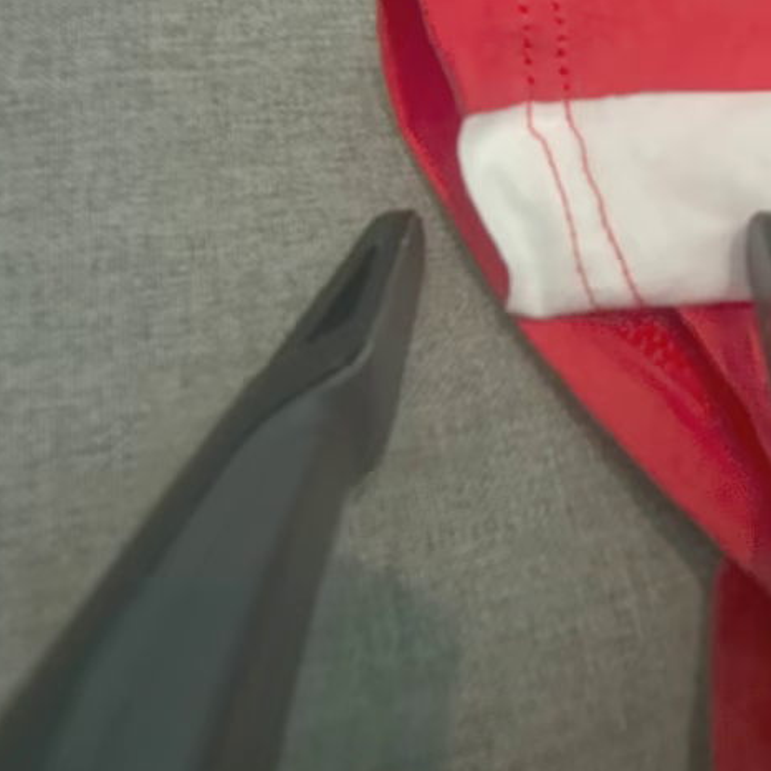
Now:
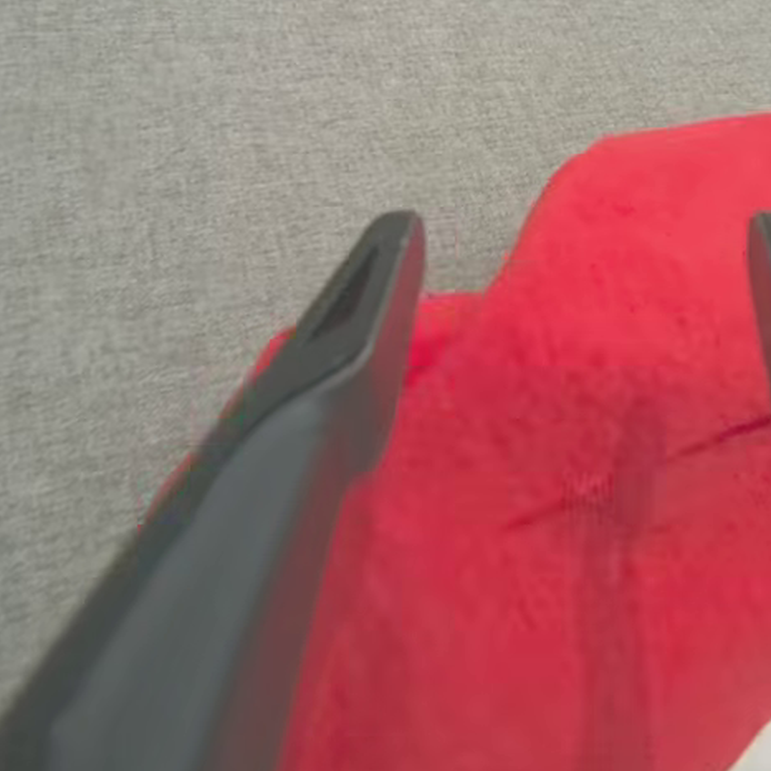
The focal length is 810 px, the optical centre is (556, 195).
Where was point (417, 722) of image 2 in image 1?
out of view
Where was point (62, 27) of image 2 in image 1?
[194, 58]
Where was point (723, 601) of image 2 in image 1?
out of view
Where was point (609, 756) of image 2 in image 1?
out of view
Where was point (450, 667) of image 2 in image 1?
out of view
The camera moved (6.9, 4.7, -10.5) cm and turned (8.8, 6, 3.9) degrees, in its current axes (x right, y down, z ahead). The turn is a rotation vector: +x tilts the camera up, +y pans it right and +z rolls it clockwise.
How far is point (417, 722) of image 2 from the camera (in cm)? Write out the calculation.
Same point in image 1: out of view, so can't triangulate
Depth ≈ 12.4 cm
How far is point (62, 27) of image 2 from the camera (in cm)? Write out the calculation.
Same point in image 1: (194, 58)
Lens distortion: small
With the camera's turn undone = (194, 58) rotated by (-8.8, -6, -3.9) degrees = (87, 209)
Disparity in y = 209 − 27 = 182 px
Pixels from centre = 209 − 195 = 14 px
Depth = (focal length × move down − pixels from centre × move ahead) ÷ disparity = (810 × 4.7 − 14 × (-10.5)) ÷ 182 = (3807 − (-147)) ÷ 182 = 3954 ÷ 182 = 21.7 cm
